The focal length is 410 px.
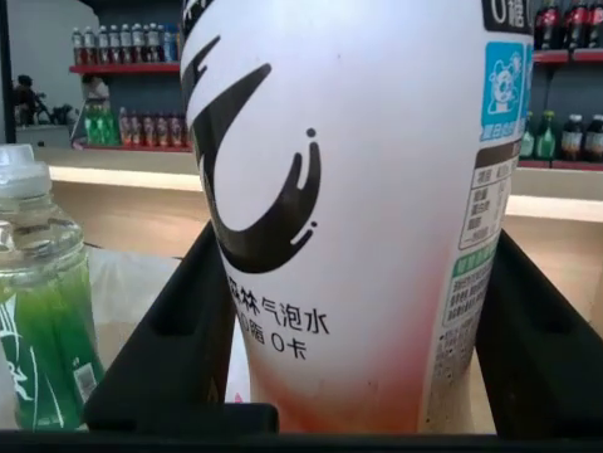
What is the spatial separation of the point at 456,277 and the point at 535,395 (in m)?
0.024

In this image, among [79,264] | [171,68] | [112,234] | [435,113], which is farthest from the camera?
[171,68]

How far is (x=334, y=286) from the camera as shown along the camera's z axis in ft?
0.244

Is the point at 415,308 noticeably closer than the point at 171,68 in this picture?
Yes

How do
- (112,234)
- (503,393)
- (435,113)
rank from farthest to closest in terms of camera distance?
1. (112,234)
2. (503,393)
3. (435,113)

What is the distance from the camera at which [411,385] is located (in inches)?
3.35

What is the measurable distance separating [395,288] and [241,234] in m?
0.030

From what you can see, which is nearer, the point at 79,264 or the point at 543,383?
the point at 543,383

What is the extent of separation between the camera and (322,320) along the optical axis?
0.078 m

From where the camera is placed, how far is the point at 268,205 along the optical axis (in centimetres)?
7.2

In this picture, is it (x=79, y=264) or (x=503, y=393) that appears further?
(x=79, y=264)

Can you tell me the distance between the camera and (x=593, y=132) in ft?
5.491

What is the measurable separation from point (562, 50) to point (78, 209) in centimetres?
188.7

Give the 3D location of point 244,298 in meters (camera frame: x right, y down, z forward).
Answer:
(-0.012, 0.015, 0.087)

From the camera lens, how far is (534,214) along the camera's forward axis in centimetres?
35.7

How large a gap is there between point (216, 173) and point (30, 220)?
10.97 inches

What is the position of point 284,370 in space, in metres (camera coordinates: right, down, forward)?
(-0.003, 0.031, 0.088)

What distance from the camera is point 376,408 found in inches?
3.42

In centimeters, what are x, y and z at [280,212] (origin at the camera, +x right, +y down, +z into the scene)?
(-0.3, -0.2, 7.1)

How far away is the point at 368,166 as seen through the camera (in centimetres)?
6.4

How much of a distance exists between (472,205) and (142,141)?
2473 mm

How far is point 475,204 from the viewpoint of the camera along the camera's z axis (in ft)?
0.232

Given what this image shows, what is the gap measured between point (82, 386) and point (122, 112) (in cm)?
227.1
